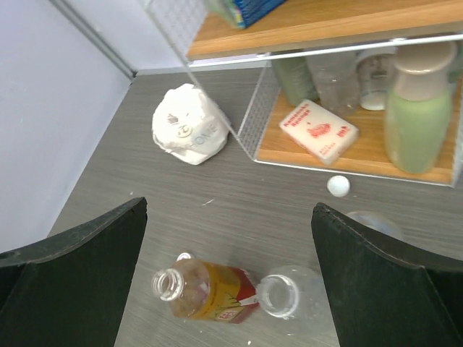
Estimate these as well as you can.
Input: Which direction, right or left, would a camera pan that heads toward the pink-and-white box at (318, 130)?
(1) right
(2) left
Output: 1
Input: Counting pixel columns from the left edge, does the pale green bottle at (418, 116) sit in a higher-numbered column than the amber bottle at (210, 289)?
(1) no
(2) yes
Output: 2
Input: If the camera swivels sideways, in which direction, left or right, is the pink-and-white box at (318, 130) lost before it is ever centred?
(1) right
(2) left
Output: 2
